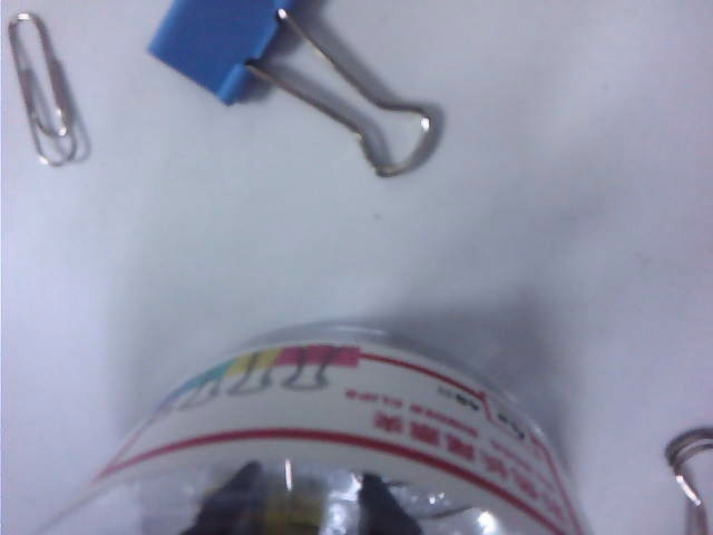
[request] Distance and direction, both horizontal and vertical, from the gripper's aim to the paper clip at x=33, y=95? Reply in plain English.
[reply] Roughly 5.5 cm left and 5.9 cm up.
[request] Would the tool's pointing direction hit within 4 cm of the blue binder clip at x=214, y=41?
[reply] No.
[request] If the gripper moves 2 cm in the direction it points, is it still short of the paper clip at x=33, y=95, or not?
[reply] Yes.
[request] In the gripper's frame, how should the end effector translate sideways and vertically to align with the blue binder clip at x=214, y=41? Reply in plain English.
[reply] Go 1.6 cm left and 6.9 cm up.
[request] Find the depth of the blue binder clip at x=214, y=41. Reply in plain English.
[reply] 8.5 cm, roughly.
